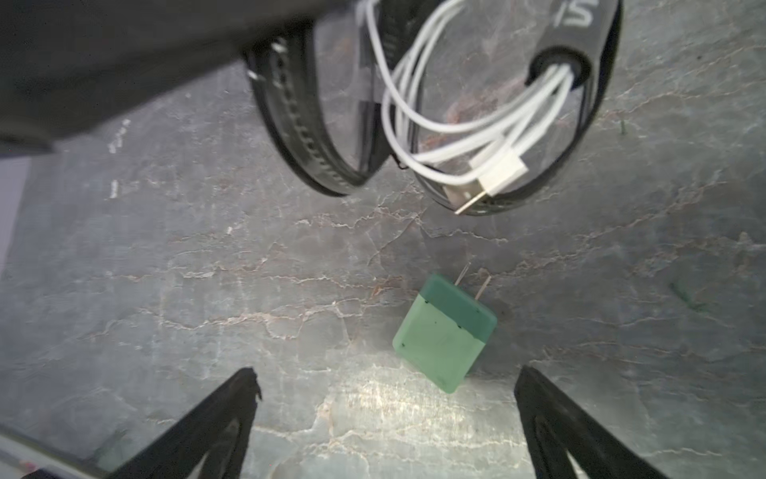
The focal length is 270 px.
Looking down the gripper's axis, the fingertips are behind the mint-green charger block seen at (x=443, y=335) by 4.4 centimetres.
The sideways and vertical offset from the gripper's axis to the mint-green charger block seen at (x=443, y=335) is 3.0 centimetres right and 2.3 centimetres down.
